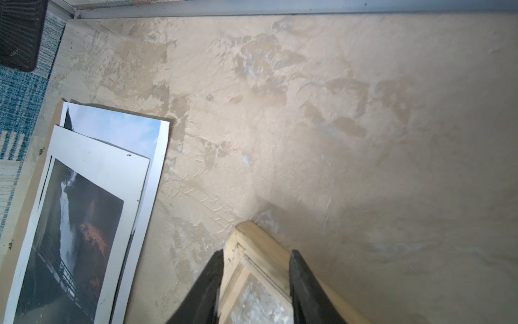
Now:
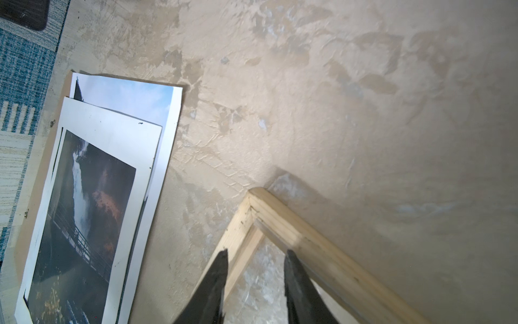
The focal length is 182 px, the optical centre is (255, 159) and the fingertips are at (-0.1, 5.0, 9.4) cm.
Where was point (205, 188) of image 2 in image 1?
[192, 222]
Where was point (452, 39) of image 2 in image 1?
[411, 88]
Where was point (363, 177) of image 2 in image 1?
[340, 216]
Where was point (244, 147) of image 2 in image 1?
[228, 182]
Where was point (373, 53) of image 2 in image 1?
[343, 98]
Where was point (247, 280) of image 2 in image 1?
[234, 320]
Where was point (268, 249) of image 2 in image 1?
[253, 287]
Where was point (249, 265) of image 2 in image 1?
[236, 304]
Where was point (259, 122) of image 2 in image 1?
[242, 158]
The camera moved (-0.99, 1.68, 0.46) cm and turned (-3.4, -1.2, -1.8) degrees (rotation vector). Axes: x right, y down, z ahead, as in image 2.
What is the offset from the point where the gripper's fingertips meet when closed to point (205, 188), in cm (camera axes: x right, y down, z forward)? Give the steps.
In image 1: (192, 222)
Lens distortion: small, but non-square pixels can throw off triangulation
Depth by eye ≈ 15.7 cm
Right of the camera ≈ -4.3 cm
Down from the camera ≈ 2.3 cm
Offset = (right, down, depth) − fingertips = (-4.3, 2.3, 15.7) − (-0.1, 5.0, 9.4) = (-4.2, -2.7, 6.3) cm
Would the fingertips close on that exact spot? no
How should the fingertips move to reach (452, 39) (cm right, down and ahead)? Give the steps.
In image 1: (411, 88)
Lens distortion: small
Corrected for the turn = (411, 88) rotated by (3.4, 1.2, 1.8) degrees = (424, 79)
Parallax in y = 79 − 39 = 40 px
Pixels from centre = 79 − 159 = -80 px
Depth = (focal length × move down − pixels from centre × move ahead) ÷ parallax = (182 × 1.68 − (-80) × 0.46) ÷ 40 = (305.76 − (-36.8)) ÷ 40 = 342.56 ÷ 40 = 8.6 cm
Right of the camera ≈ 9.3 cm
Down from the camera ≈ -5.3 cm
Offset = (right, down, depth) − fingertips = (9.3, -5.3, 8.6) − (-0.1, 5.0, 9.4) = (9.4, -10.3, -0.8) cm
Would the fingertips close on that exact spot? no
